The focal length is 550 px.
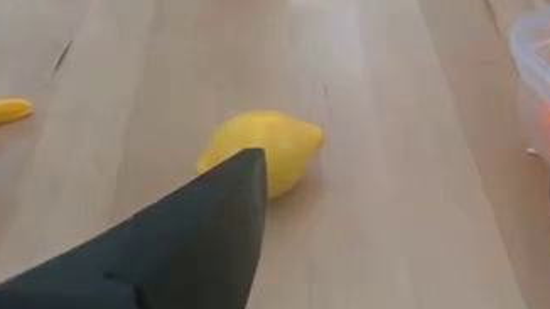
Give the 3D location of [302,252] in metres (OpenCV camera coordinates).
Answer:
(0.014, 0.045, 0.264)

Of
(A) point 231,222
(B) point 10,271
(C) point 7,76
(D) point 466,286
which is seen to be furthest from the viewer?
(C) point 7,76

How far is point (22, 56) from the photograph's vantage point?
37.2 centimetres

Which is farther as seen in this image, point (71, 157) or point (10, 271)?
point (71, 157)

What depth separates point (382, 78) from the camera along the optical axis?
1.093ft

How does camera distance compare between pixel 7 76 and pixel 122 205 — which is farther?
pixel 7 76

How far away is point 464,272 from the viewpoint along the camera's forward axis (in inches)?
9.76

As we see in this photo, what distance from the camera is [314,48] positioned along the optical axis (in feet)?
1.167

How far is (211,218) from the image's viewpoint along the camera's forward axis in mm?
80

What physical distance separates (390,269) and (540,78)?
0.111m

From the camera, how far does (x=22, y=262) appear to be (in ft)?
0.905

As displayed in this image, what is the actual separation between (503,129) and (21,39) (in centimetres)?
31.5

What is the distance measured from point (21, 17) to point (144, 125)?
14.8 cm

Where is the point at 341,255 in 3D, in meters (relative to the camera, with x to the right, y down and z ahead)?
(0.032, 0.047, 0.260)

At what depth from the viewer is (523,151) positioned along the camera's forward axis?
0.943 ft

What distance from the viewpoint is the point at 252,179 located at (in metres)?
0.096

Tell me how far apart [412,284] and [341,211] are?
5.0cm

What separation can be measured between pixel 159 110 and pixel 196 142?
0.035m

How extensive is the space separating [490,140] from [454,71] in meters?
0.058

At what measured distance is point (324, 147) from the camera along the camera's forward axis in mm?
302

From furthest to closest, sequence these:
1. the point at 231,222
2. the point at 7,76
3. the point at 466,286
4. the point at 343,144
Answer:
the point at 7,76, the point at 343,144, the point at 466,286, the point at 231,222

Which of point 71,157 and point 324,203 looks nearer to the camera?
point 324,203

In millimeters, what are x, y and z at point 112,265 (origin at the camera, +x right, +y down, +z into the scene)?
(-18, 12, 67)
